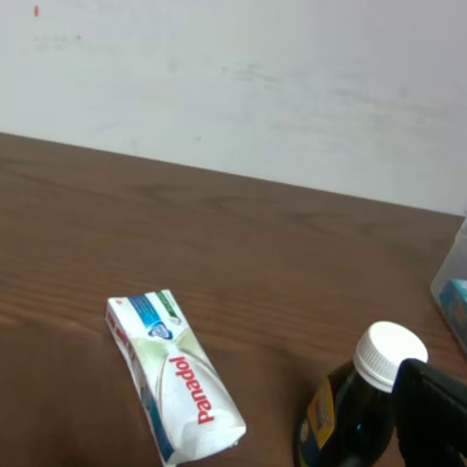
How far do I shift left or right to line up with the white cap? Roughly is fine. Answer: 0.10 meters right
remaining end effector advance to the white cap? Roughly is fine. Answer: 0.09 meters
